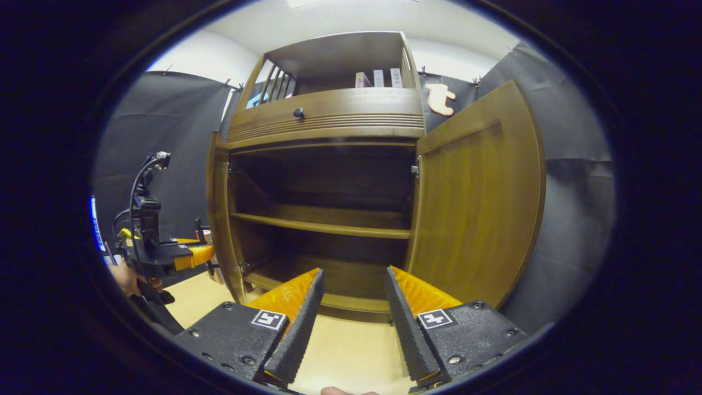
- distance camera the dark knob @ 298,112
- Roughly 36.6 cm
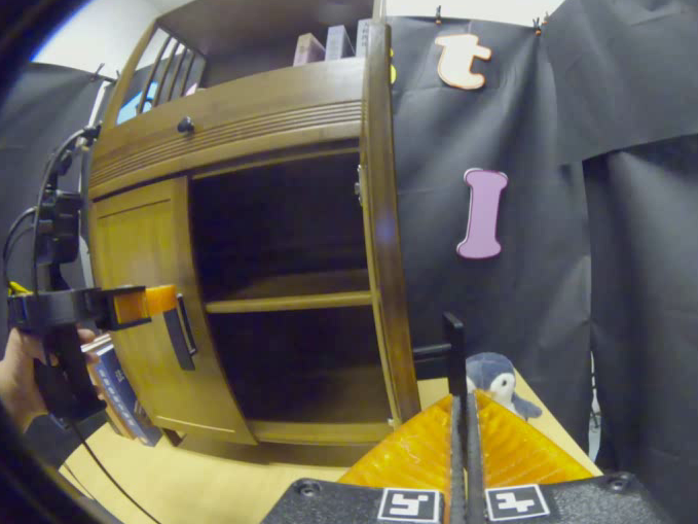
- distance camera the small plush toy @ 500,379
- Roughly 45.6 cm
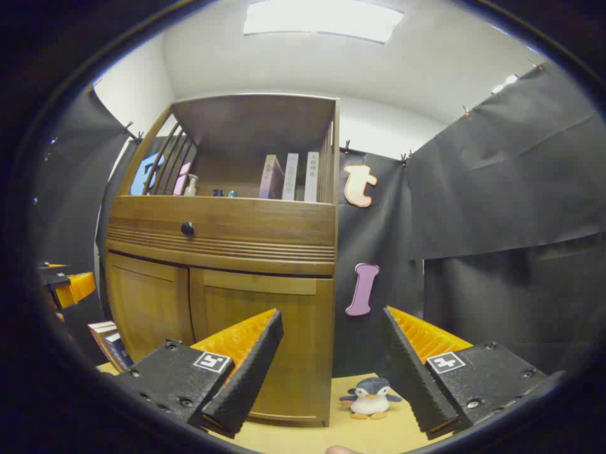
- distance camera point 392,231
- Roughly 122.9 cm
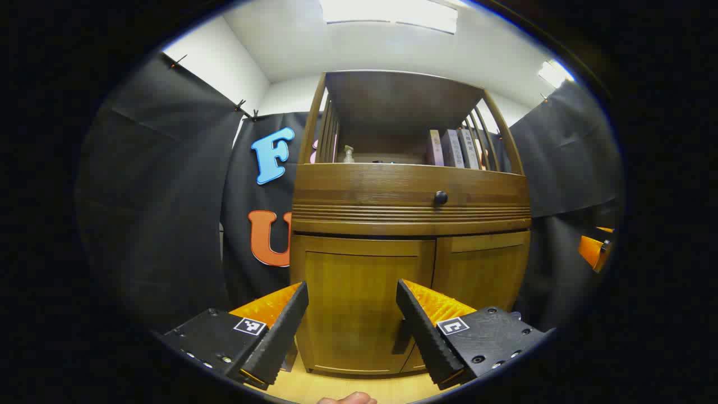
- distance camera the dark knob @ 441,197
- Roughly 29.3 cm
